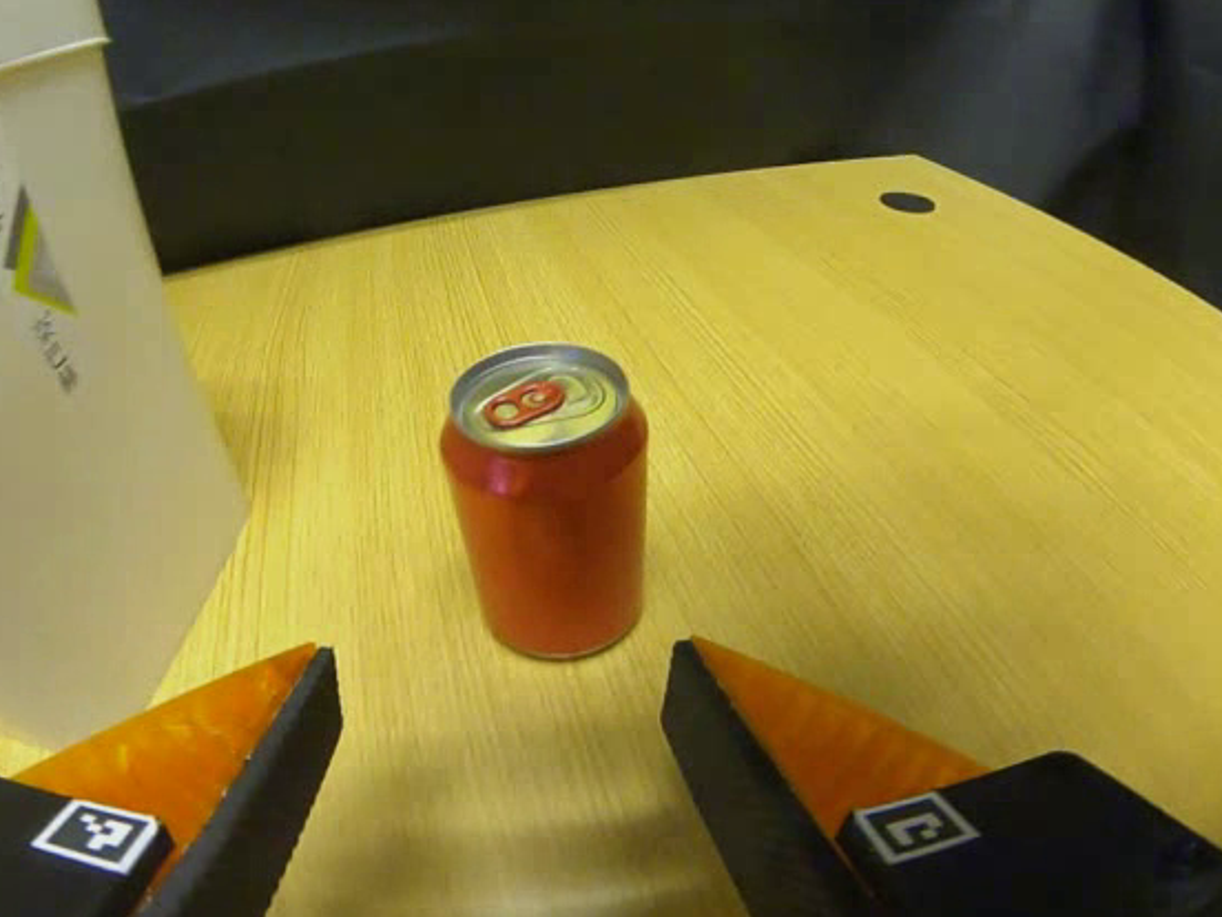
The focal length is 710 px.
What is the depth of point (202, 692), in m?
0.12
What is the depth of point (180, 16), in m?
0.42
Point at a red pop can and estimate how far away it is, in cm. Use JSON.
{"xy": [541, 444], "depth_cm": 18.3}
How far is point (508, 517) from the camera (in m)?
0.19
